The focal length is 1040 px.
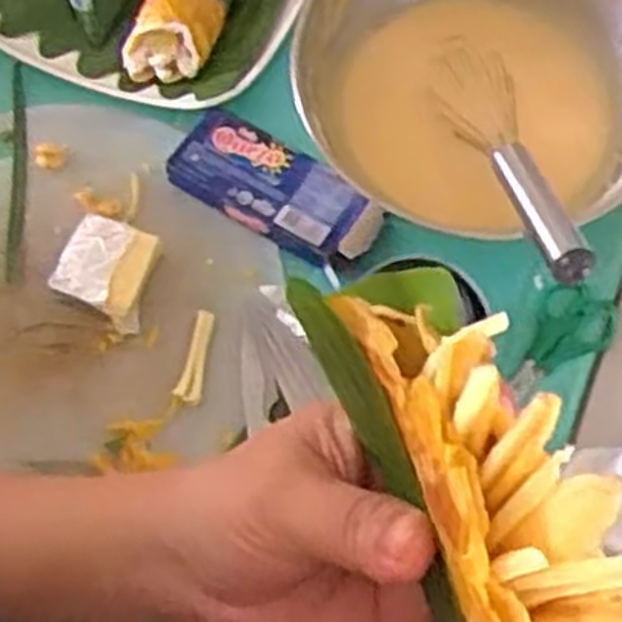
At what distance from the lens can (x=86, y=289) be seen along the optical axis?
0.683m

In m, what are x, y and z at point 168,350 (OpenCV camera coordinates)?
(-0.091, 0.025, 0.676)

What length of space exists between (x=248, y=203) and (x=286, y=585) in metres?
0.411

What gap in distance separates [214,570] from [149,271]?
15.79 inches

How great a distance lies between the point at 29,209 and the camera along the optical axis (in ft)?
2.430

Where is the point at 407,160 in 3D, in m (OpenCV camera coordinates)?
(0.068, -0.106, 0.718)

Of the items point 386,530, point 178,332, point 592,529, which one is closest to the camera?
point 592,529

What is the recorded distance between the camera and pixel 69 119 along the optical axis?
29.78 inches

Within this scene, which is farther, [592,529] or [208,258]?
[208,258]

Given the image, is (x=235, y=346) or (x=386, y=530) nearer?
(x=386, y=530)

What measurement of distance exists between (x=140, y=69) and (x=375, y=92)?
0.592 ft

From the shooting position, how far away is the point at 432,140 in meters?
0.709

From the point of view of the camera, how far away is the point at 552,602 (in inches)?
9.72

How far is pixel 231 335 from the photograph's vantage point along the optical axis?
0.694m

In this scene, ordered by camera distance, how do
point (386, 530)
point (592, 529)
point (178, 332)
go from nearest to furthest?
point (592, 529), point (386, 530), point (178, 332)

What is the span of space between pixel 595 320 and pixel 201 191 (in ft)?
0.917

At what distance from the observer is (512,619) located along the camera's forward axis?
0.796 feet

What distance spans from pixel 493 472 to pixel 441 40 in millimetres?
520

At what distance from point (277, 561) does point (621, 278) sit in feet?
1.453

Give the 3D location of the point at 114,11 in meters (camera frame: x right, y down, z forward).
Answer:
(-0.152, -0.231, 0.787)

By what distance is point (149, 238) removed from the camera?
0.690 meters

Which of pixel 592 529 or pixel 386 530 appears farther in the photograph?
pixel 386 530

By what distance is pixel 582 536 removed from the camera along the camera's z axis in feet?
0.790
